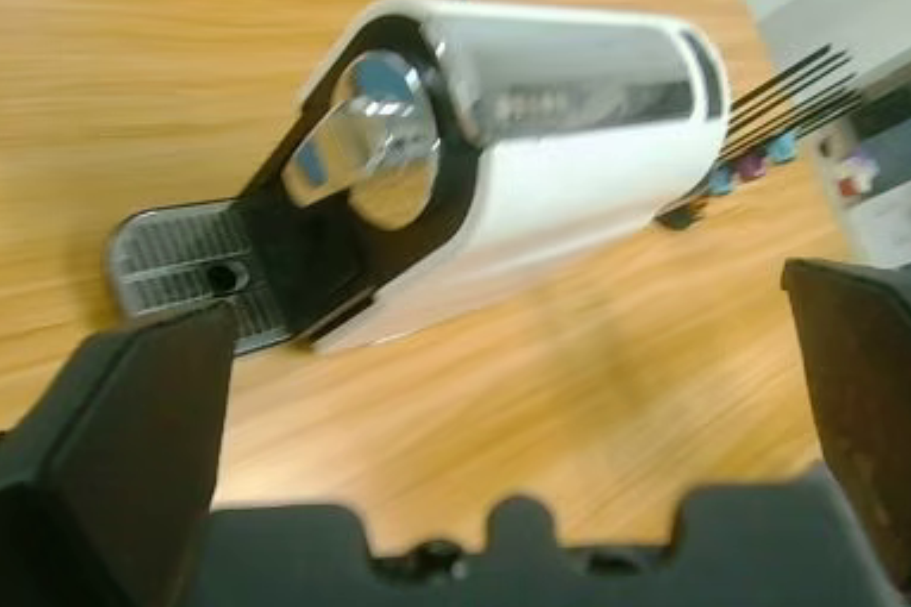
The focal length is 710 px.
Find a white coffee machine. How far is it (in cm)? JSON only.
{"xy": [476, 141], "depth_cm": 25.8}
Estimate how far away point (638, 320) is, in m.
0.645
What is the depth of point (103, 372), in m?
0.085
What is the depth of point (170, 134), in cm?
40.4
